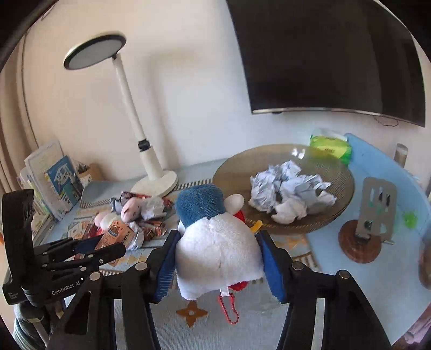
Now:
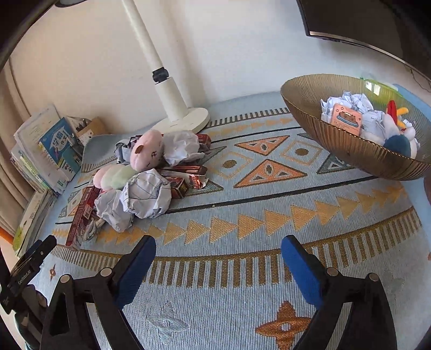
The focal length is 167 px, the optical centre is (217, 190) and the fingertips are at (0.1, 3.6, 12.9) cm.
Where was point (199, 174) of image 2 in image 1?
[161, 227]
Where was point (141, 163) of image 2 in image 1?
[127, 218]
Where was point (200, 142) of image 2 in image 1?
[165, 205]
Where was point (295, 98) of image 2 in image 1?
[227, 177]
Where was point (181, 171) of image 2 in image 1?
[151, 224]
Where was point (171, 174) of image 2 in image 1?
[145, 225]
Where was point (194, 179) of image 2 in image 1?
[157, 230]
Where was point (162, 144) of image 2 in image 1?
[140, 207]
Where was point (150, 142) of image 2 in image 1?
[133, 207]
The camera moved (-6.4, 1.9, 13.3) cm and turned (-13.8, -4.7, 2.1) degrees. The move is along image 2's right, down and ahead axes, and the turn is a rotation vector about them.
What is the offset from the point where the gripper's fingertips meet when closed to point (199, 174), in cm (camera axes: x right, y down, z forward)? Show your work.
In image 1: (161, 227)
Lens distortion: too large to triangulate
Depth ≈ 20.1 cm
Right of the camera = (x − centre x) × depth ÷ focal length = (199 − 217) × 20.1 ÷ 167 = -2.2 cm
Down from the camera = (y − centre y) × depth ÷ focal length = (174 − 190) × 20.1 ÷ 167 = -1.9 cm
From the fingertips = (right, down, depth) − fingertips = (-2.2, -1.9, 20.1) − (0.1, 3.6, 12.9) = (-2.3, -5.5, 7.2) cm
Between the fingers? no
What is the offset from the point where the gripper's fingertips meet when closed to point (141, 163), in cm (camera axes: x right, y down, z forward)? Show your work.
In image 1: (127, 218)
Lens distortion: too large to triangulate
Depth ≈ 17.6 cm
Right of the camera ≈ -8.8 cm
Down from the camera ≈ -3.1 cm
From the fingertips = (right, down, depth) − fingertips = (-8.8, -3.1, 17.6) − (0.1, 3.6, 12.9) = (-8.9, -6.7, 4.7) cm
Between the fingers? no
